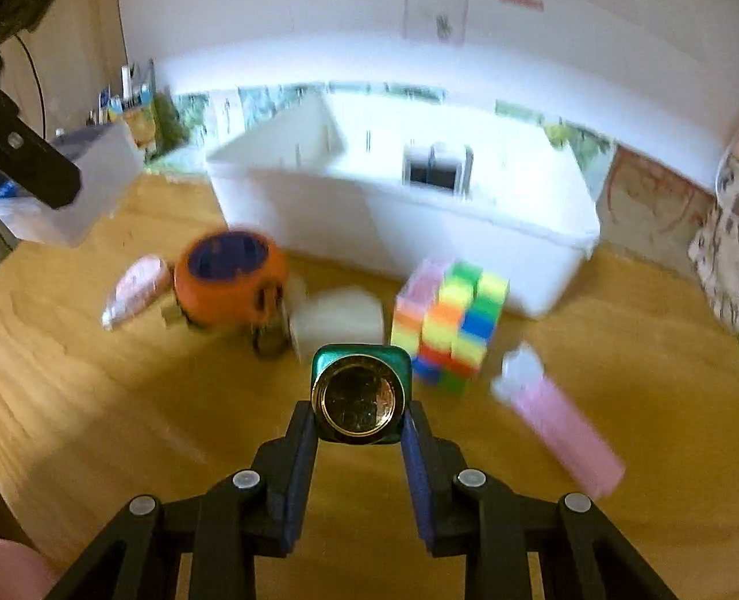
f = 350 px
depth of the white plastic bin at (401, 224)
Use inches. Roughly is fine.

9 inches.

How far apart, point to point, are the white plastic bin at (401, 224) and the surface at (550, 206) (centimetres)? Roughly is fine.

21 centimetres.

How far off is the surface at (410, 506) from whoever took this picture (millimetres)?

164 millimetres.

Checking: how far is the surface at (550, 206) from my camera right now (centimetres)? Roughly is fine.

34 centimetres.

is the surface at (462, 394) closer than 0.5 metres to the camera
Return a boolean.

True

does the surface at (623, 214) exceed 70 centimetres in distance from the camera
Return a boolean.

False

